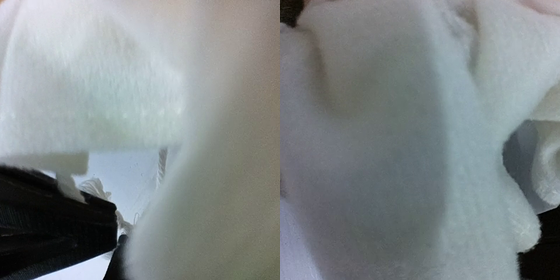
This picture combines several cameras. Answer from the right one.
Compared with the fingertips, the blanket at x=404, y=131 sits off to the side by 0.8 cm left.
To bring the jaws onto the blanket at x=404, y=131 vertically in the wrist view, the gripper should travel 6.6 cm up.
